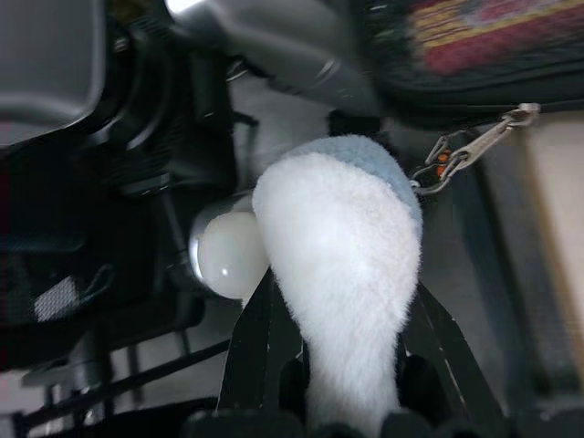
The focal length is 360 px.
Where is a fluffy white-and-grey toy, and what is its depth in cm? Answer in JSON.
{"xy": [338, 209], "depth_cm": 6.8}
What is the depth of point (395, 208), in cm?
7.1
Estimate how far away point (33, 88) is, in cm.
13.5
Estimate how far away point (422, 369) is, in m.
0.06
